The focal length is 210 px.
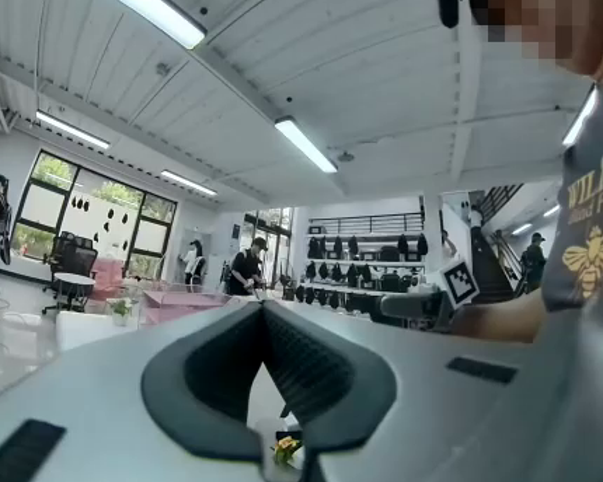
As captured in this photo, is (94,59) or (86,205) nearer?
(94,59)

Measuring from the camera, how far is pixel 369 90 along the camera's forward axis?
157.7 cm

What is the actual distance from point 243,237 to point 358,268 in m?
3.041

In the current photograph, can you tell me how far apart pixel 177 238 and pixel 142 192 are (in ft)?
4.455

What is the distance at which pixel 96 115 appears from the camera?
5.031ft

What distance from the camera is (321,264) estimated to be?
324.8 centimetres

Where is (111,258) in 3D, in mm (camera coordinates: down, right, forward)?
(465, -3439, 2995)

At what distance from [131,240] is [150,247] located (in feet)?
1.622

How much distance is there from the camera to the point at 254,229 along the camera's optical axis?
519.2 centimetres

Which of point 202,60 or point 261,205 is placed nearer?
point 202,60

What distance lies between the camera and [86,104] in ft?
4.542

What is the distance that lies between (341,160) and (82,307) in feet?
12.292

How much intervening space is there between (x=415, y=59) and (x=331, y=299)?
9.510 ft

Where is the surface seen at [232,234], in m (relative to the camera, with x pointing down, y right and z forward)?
(-0.135, -1.778, 5.271)

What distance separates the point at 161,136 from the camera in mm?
2291

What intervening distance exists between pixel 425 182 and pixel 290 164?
214.4 cm

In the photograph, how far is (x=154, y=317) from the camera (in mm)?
654

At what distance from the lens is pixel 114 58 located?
97.3 centimetres

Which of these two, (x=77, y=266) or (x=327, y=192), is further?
(x=327, y=192)

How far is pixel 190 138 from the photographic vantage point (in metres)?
2.362

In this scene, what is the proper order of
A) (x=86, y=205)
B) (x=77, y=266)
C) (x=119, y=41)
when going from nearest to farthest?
(x=119, y=41), (x=77, y=266), (x=86, y=205)

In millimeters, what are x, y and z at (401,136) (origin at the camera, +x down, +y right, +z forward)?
(-1141, 1185, 2181)

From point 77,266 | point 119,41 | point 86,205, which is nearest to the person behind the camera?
point 119,41
